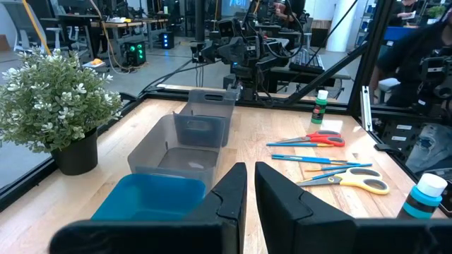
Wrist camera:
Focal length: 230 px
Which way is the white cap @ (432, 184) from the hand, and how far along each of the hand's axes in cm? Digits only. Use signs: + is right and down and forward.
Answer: (27.0, 12.2, 17.0)
